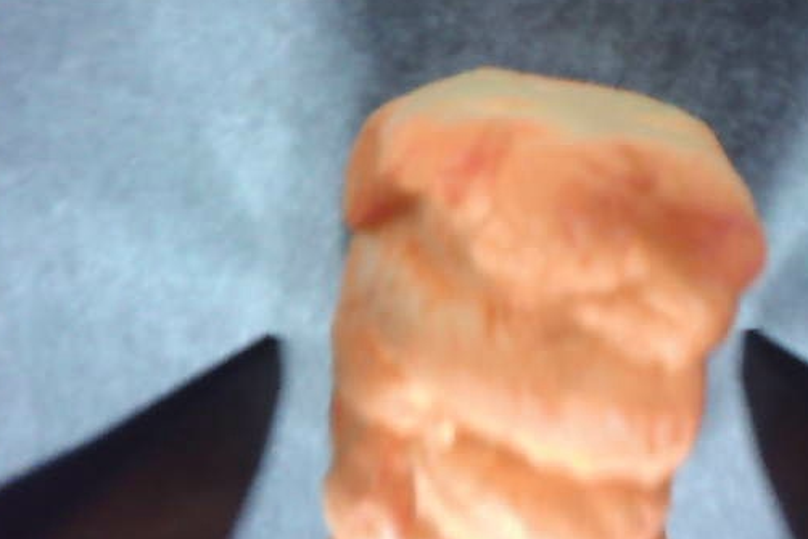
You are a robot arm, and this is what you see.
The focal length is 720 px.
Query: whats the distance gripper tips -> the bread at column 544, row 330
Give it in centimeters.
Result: 3.9 centimeters
